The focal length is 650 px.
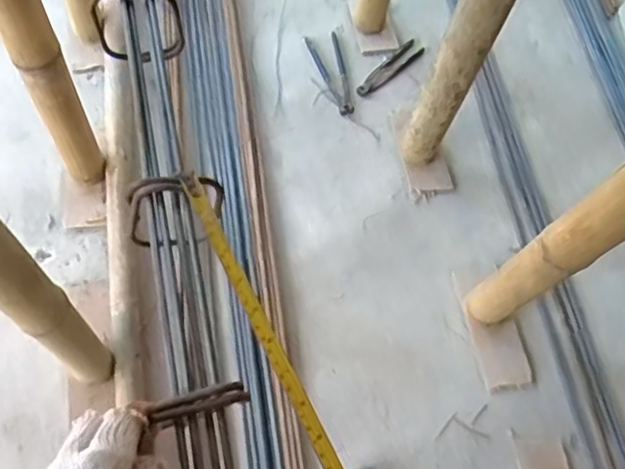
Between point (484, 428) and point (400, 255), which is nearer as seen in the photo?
point (484, 428)

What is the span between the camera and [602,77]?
5.461ft

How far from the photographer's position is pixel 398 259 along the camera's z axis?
1.51m

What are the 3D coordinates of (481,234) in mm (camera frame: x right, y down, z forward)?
(393, -1, 1520)

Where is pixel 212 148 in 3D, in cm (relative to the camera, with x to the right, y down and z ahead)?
(-23.3, -20.0, 152.7)

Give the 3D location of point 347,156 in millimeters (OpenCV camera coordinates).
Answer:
(85, -190, 1587)

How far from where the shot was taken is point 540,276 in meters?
1.10

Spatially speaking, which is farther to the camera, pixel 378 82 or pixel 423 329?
pixel 378 82

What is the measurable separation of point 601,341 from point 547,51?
2.475ft

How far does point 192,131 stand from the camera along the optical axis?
1534 millimetres

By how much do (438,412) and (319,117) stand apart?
0.75 m

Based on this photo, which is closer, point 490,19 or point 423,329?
point 490,19

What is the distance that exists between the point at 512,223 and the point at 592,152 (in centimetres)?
27.0

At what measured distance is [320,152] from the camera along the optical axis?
158.6 centimetres

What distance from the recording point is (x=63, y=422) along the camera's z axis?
1.35 m

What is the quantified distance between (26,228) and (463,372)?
101.8 centimetres

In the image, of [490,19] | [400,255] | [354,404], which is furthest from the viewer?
[400,255]

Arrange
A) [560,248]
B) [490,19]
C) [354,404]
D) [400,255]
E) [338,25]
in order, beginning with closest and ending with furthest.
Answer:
[560,248] → [490,19] → [354,404] → [400,255] → [338,25]

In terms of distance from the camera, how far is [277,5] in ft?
5.75

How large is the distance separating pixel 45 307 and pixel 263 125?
0.82m

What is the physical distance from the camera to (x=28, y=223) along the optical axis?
147.8 cm

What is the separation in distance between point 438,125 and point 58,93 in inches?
29.74

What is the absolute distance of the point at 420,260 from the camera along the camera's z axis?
1504 mm
